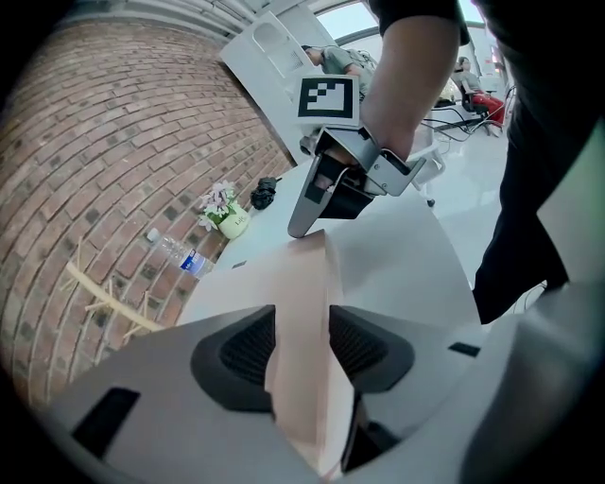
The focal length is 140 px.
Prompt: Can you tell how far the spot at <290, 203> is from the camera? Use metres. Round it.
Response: approximately 0.47 m

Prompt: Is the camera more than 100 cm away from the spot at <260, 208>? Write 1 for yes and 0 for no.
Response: 0

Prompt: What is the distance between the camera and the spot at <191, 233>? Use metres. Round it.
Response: approximately 0.43 m

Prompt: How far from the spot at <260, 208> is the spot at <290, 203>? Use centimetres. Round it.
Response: approximately 16 cm

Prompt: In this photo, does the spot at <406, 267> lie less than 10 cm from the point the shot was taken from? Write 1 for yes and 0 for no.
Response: 0

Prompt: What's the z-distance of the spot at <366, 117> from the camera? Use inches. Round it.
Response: approximately 4 in

